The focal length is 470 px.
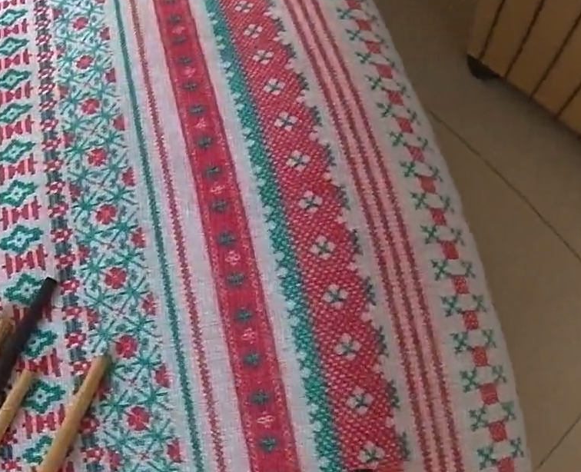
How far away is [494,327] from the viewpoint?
0.172 meters

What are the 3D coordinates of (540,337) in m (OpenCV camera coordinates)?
(0.235, 0.084, 0.484)

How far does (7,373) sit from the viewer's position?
0.162 metres

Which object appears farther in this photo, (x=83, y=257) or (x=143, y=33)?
(x=143, y=33)

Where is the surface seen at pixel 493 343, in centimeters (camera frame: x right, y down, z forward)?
(6.5, 3.1, 16.8)

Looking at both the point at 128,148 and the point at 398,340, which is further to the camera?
the point at 128,148

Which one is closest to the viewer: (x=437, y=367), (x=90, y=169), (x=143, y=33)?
(x=437, y=367)

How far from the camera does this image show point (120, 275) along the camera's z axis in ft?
0.566

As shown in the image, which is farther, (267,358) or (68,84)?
(68,84)

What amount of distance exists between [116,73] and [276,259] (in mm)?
96

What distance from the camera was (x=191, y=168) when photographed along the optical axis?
7.25 inches

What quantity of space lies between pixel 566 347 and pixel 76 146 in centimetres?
46.5

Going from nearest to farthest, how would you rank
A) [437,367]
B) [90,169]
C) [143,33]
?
[437,367], [90,169], [143,33]

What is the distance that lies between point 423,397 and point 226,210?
83 millimetres

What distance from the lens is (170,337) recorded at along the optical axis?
0.165 metres

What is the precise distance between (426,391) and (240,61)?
0.128 m

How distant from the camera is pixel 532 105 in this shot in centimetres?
55.8

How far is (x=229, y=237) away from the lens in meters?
0.174

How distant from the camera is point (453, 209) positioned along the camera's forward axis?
18.6 cm

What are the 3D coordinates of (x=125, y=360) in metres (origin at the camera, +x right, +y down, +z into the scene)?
(-0.050, 0.038, 0.164)

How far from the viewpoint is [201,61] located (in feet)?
0.657

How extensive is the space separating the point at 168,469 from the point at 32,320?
6.6cm

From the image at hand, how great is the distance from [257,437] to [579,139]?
0.537m
